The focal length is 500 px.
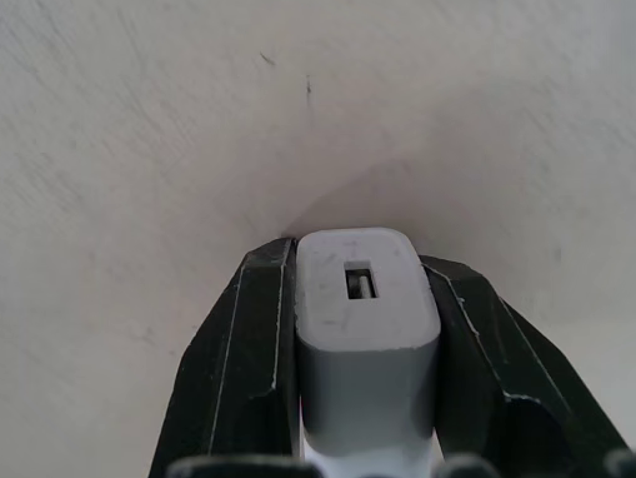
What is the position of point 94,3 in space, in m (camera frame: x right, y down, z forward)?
(-0.036, -0.038, 0.076)

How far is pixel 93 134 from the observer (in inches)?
3.42

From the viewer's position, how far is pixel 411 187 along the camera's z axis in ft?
0.32

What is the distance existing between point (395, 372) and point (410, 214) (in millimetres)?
38

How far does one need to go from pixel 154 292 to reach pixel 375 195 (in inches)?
2.01

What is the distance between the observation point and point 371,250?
8.6 centimetres

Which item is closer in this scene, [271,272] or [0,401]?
[271,272]

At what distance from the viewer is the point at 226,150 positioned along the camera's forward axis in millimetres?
91

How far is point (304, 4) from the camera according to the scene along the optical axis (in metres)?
0.08

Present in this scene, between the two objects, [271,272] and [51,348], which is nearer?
[271,272]

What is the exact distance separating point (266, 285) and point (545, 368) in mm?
40

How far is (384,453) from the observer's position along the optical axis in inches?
3.23

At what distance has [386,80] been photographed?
0.284 feet

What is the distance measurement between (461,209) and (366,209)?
20 mm

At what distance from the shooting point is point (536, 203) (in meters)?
0.10

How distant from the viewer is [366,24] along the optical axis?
0.267 feet

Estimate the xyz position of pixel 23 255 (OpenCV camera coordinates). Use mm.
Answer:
(-60, 3, 99)

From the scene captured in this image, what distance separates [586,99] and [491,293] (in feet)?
0.15

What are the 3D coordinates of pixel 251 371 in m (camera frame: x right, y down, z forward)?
(-0.008, 0.016, 0.062)

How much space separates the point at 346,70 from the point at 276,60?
0.01 metres

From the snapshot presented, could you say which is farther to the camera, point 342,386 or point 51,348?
point 51,348
